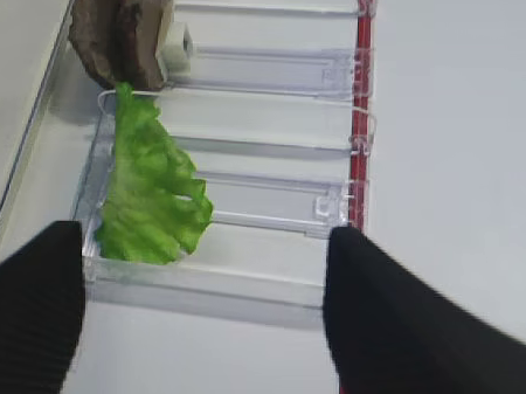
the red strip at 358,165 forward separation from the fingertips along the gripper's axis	0.234 m
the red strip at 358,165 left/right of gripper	right
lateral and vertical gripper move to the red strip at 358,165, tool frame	right by 0.097 m / down by 0.087 m
